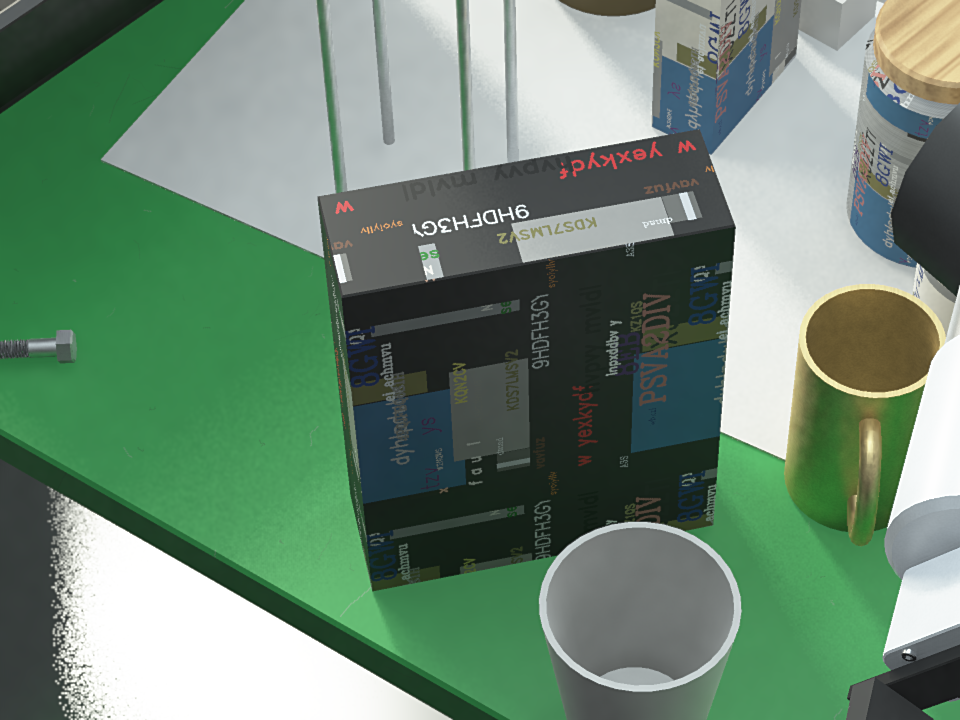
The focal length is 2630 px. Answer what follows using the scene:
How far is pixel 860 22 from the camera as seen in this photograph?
1.461 meters

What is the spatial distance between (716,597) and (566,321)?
0.139m

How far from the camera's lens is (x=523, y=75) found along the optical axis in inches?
57.10

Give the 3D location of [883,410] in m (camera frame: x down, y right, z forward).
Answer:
(0.023, 0.181, 1.180)

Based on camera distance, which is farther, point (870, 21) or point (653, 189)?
point (870, 21)

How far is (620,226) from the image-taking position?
1.092 metres

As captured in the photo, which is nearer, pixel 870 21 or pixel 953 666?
pixel 953 666

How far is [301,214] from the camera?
1.391m

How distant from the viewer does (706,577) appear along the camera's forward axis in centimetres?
114.3

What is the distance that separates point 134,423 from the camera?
130.9 cm

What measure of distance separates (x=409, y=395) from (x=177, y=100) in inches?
14.82

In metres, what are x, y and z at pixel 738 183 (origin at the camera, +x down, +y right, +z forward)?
(-0.094, 0.137, 1.396)

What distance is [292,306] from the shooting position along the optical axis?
1.354 m

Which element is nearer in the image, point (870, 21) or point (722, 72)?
point (722, 72)

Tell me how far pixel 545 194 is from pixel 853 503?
237 millimetres

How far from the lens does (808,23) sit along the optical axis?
145.8cm

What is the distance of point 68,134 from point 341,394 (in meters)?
0.319
